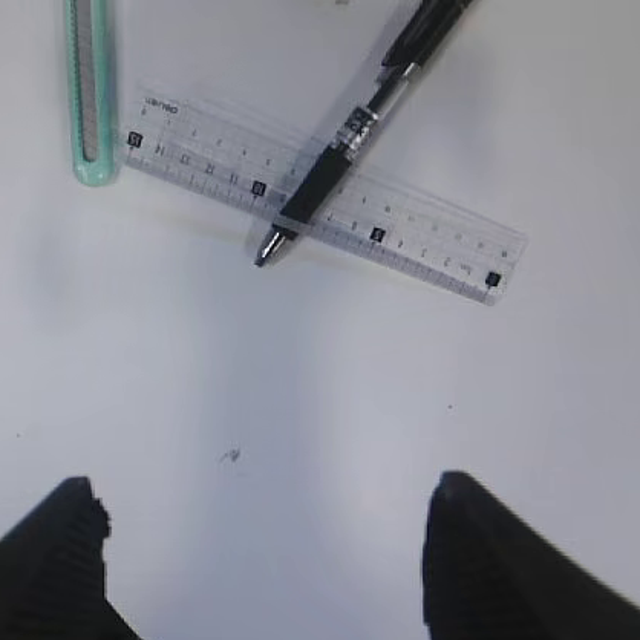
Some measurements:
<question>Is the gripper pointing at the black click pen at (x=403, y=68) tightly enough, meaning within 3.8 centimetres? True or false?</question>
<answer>False</answer>
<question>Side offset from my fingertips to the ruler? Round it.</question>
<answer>The sideways correction needed to align the end effector with the ruler is 2 centimetres left.</answer>
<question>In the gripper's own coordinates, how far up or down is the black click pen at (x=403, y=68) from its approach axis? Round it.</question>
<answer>For the arm to point straight at the black click pen at (x=403, y=68), its up/down shift in the tool frame is 5 centimetres up.</answer>
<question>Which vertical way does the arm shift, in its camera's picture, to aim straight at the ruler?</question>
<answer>To aim directly at the ruler, the end effector must shift, in its own camera frame, up.</answer>
